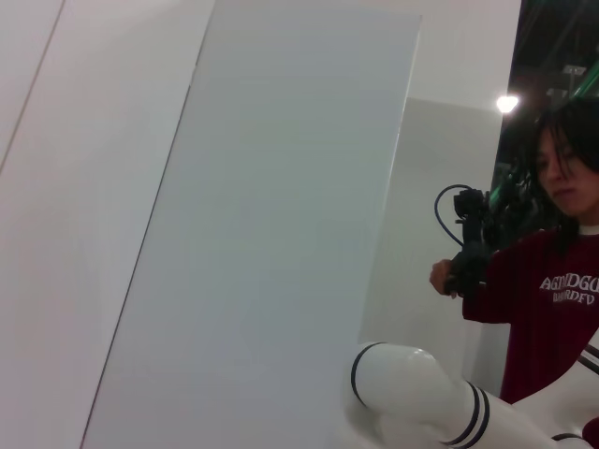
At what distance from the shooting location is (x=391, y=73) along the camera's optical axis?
42.00 inches

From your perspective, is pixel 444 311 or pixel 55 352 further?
pixel 444 311

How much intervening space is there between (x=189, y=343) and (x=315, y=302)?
21.6cm

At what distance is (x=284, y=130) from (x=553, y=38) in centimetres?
486.9

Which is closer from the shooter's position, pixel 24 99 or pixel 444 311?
pixel 24 99

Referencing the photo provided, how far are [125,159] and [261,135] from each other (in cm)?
26.0

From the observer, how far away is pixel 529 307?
1.226m

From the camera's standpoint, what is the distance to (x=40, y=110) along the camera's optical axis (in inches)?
25.88

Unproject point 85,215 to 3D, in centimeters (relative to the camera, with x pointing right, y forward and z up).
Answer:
(-28.3, 78.2, 1.5)

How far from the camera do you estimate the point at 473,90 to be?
2174mm

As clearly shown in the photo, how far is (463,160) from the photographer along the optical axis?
82.77 inches

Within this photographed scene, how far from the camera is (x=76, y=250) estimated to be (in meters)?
0.775

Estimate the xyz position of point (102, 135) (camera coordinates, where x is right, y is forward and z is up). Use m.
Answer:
(-0.263, 0.791, 0.126)

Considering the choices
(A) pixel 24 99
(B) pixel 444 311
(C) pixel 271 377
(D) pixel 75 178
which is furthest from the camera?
(B) pixel 444 311

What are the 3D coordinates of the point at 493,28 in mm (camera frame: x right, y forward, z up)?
(781, 2247, 775)

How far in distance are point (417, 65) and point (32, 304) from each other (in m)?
1.854

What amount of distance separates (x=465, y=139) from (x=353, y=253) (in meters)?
1.319

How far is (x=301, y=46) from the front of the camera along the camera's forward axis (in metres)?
1.071

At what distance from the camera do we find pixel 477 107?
2.155 metres

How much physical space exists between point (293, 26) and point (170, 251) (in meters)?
0.482

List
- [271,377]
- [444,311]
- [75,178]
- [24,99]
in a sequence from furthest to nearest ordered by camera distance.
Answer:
[444,311]
[271,377]
[75,178]
[24,99]

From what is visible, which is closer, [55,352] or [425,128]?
[55,352]

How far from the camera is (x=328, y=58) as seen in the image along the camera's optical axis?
106.7cm
